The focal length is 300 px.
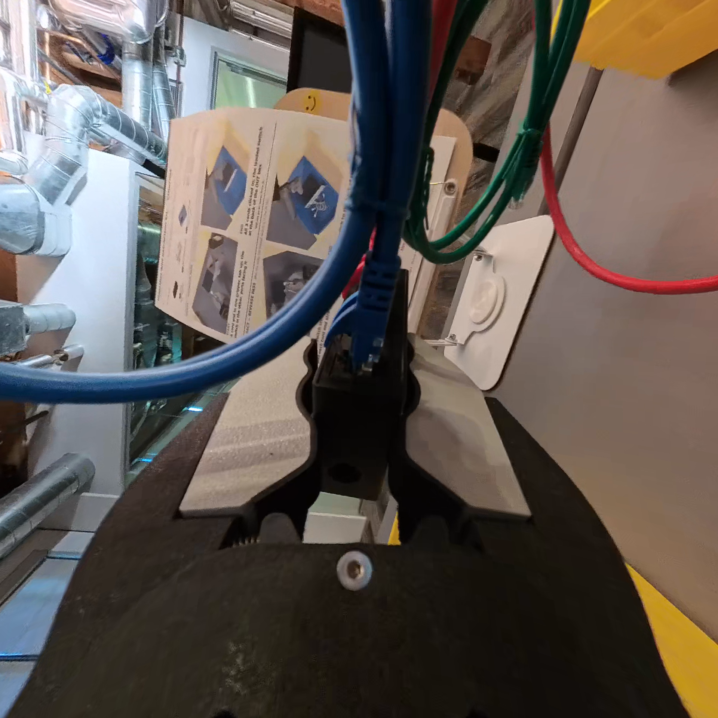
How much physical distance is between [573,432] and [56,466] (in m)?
3.670

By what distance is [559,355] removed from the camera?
305 millimetres

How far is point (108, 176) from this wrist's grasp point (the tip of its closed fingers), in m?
3.042

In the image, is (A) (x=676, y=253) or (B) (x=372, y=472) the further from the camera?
(A) (x=676, y=253)

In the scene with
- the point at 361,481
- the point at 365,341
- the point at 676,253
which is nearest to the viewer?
the point at 365,341

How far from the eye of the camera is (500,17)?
221.3 centimetres

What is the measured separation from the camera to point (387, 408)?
0.269 feet

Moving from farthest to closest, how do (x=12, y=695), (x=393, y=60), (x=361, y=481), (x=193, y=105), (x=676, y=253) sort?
(x=193, y=105), (x=12, y=695), (x=676, y=253), (x=361, y=481), (x=393, y=60)

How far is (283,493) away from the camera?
6.7 centimetres

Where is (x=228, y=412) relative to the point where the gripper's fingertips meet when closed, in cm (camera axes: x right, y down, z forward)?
(-3.6, 2.4, -5.9)

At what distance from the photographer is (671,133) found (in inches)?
9.54

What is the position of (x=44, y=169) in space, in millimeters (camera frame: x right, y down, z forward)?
(-2027, -1224, 1942)

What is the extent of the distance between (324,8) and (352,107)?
3.156 metres

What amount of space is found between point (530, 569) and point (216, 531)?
5.8 cm

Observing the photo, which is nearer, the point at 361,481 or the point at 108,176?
the point at 361,481

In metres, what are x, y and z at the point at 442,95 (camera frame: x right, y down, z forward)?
(0.024, -0.077, 0.088)

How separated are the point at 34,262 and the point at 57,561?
248.7 cm

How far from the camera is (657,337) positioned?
0.225 metres

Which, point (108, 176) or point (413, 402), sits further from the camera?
point (108, 176)

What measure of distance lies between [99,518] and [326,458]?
388.1 cm

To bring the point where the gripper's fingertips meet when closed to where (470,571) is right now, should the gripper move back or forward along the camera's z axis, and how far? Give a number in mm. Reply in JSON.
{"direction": "back", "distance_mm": 94}

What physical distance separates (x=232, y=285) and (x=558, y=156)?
0.432m

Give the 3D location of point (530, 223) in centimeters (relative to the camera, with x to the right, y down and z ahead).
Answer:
(21.6, -17.0, 37.9)

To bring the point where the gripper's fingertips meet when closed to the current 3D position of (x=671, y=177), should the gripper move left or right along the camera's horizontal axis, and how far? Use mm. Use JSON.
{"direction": "right", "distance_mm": 246}

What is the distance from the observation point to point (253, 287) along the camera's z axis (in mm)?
387

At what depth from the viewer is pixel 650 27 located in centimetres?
20.6

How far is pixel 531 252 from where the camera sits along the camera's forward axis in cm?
36.9
